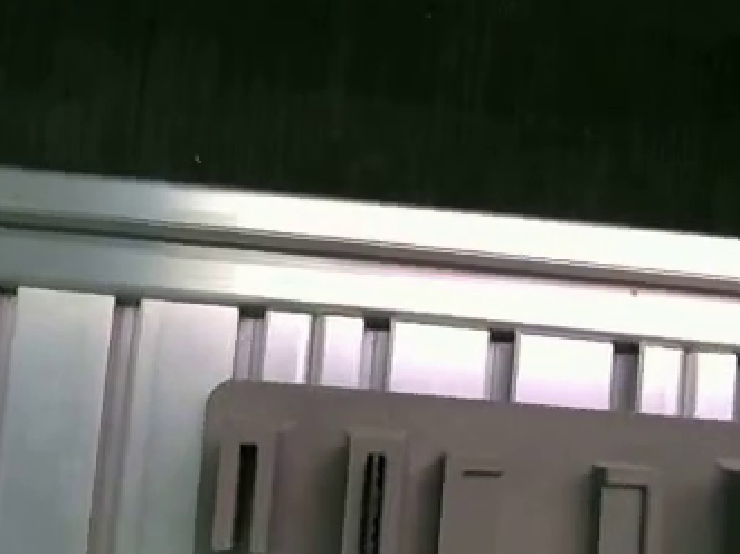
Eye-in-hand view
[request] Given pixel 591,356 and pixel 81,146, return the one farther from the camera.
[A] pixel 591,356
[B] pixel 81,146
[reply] B
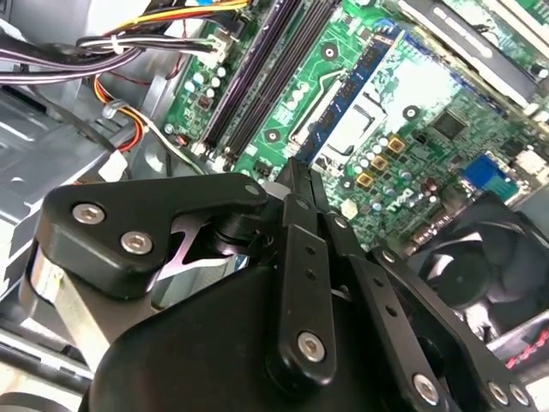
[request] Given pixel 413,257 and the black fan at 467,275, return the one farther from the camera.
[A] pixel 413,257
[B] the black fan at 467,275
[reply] A
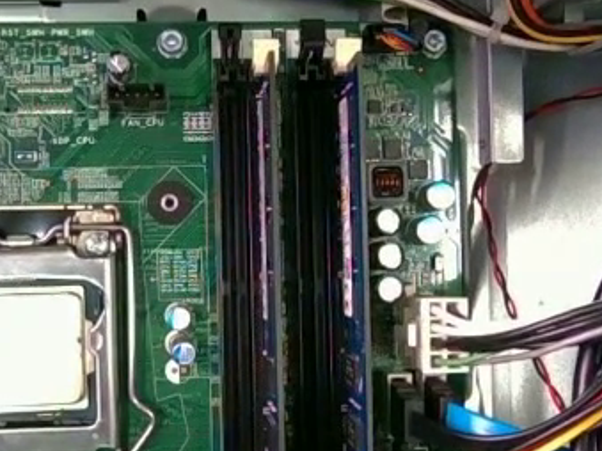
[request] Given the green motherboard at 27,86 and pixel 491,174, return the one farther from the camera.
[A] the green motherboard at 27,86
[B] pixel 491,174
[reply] B
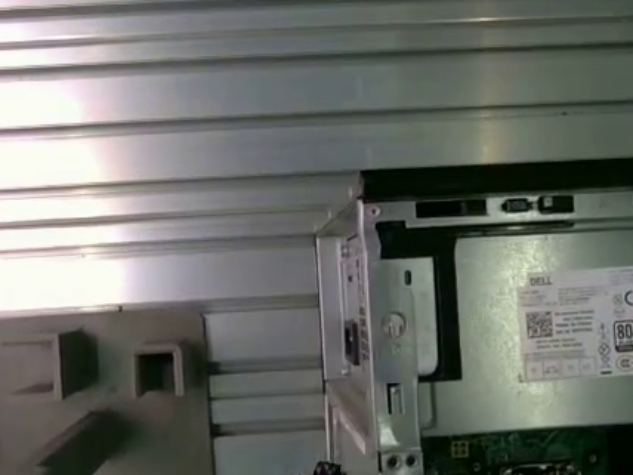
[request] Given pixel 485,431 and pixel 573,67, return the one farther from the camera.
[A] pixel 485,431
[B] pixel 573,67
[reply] B
